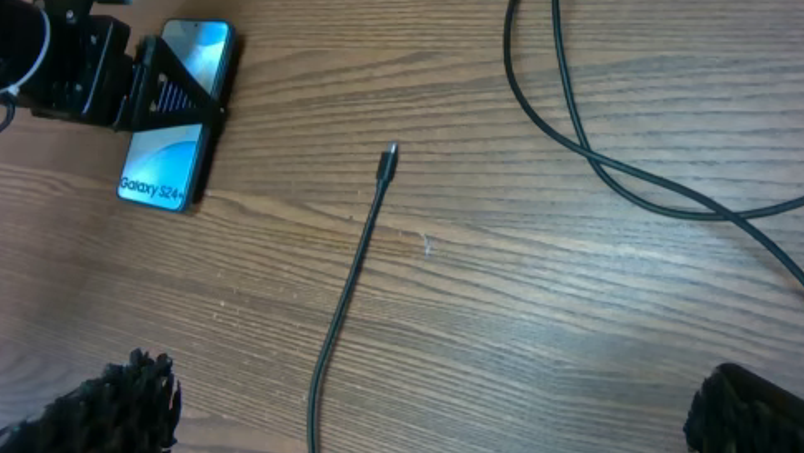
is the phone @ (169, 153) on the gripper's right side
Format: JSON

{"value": false}

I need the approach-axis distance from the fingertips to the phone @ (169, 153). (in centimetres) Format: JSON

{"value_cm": 32.6}

